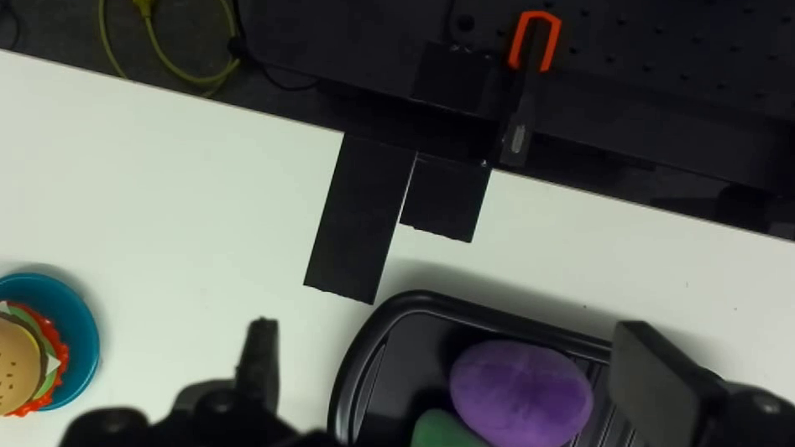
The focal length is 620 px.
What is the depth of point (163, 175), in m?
0.432
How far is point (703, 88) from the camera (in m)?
0.431
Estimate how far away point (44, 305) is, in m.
0.440
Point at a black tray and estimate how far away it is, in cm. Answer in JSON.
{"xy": [411, 339], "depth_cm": 41.9}
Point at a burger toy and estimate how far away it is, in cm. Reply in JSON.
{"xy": [13, 358], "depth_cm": 39.3}
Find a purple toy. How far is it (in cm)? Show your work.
Location: (520, 387)
Edge pixels: (450, 383), (588, 414)
Span in the image = sqrt((588 - 450)^2 + (414 - 383)^2) = 141 px
Physical span: about 8.1 cm
Distance = focal length * physical span / span in the image = 620 * 8.1 / 141 = 35.6 cm
